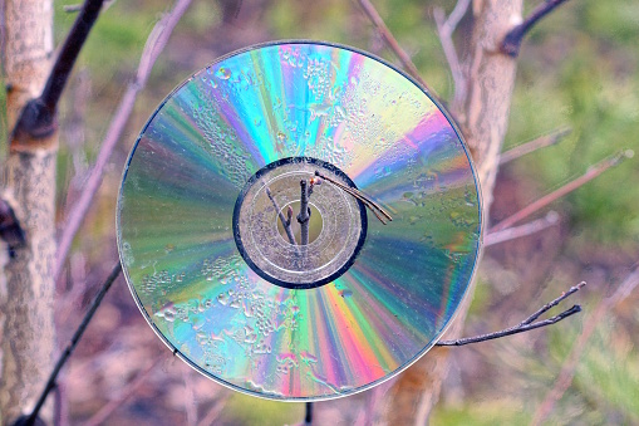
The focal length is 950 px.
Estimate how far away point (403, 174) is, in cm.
32.0
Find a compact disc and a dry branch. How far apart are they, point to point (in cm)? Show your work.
Compact disc: at (257, 190), depth: about 31.7 cm
Dry branch: at (525, 322), depth: about 30.6 cm
Difference across the image: about 9.7 cm
Depth difference = 31.7 - 30.6 = 1.1 cm
Total distance = sqrt(difference across the image^2 + depth difference^2) = sqrt(9.7^2 + 1.1^2) = 9.8 cm
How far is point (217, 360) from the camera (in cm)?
30.8
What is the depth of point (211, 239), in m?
0.31
